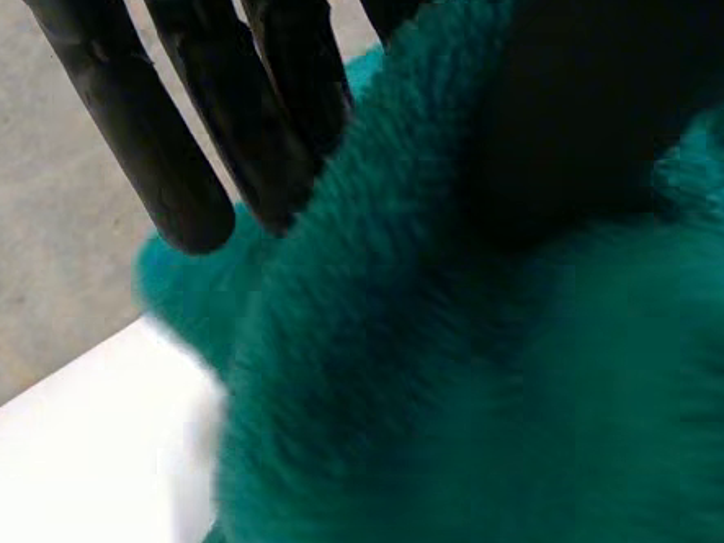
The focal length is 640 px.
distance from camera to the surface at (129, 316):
0.480 meters
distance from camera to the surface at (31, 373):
0.464 meters
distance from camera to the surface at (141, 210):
0.468 meters
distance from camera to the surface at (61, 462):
0.318 meters
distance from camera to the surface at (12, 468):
0.347 meters
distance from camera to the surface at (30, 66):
0.425 meters
